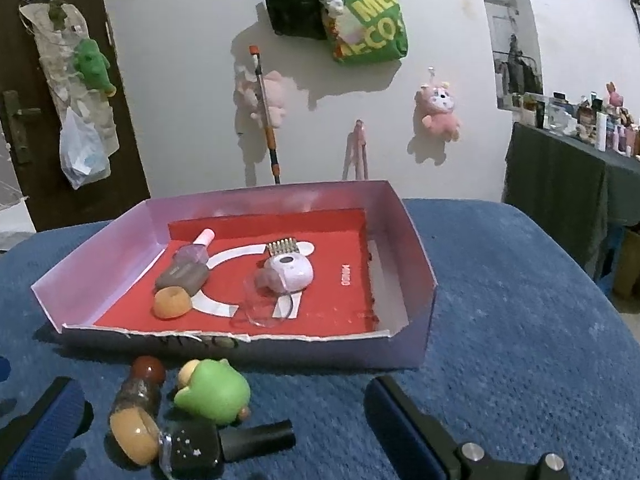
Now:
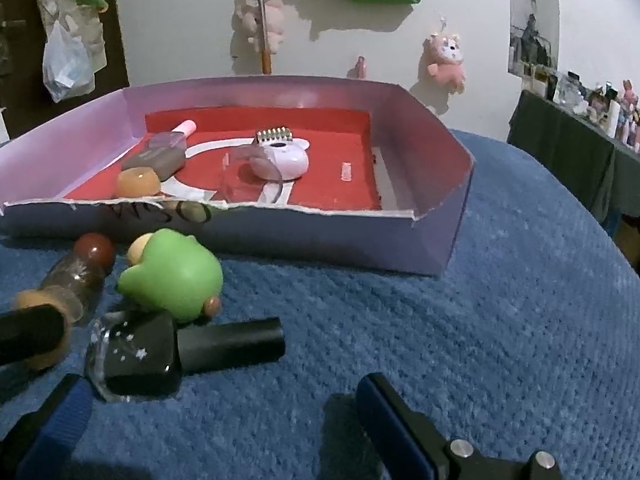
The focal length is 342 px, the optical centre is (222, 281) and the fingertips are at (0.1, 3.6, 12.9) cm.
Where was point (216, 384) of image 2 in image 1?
[249, 467]
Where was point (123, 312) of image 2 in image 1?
[179, 422]
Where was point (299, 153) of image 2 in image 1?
[304, 266]
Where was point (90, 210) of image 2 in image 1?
[141, 338]
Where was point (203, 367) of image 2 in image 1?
[239, 456]
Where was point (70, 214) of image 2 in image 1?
[124, 339]
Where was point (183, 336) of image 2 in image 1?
[224, 437]
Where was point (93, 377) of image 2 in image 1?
[163, 469]
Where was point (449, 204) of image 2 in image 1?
[418, 320]
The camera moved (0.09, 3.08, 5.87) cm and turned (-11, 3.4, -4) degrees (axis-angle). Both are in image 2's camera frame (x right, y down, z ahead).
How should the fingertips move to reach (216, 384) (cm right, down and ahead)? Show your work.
In image 1: (249, 467)
Lens distortion: too large to triangulate
Depth by eye ≈ 13.2 cm
Right of the camera = (x − centre x) × depth / focal length = (216 − 222) × 13.2 / 342 = -0.2 cm
Down from the camera = (y − centre y) × depth / focal length = (384 − 281) × 13.2 / 342 = 4.0 cm
From the fingertips = (right, down, depth) − fingertips = (-0.2, 4.0, 13.2) − (0.1, 3.6, 12.9) = (-0.3, 0.4, 0.3) cm
Would closing now pinch that exact spot? yes
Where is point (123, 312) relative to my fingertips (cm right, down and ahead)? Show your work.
In image 1: (179, 422)
Lens distortion: too large to triangulate
Depth by eye ≈ 14.0 cm
Right of the camera ≈ -4.2 cm
Down from the camera ≈ 1.3 cm
From the fingertips = (right, down, depth) − fingertips = (-4.2, 1.3, 14.0) − (0.1, 3.6, 12.9) = (-4.3, -2.3, 1.1) cm
Would closing now pinch that exact spot? no
